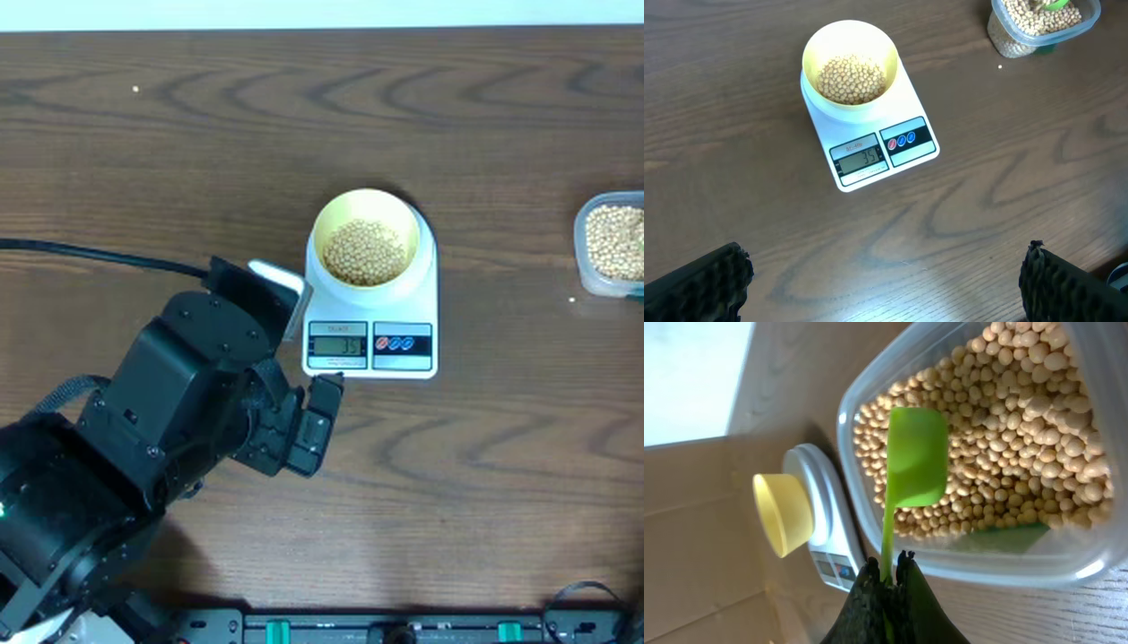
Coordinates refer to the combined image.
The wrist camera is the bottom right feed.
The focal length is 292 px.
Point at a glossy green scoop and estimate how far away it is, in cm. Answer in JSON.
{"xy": [916, 456], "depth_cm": 11.2}
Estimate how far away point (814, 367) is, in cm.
36.6
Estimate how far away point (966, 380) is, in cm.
13.7
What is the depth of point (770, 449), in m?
0.613
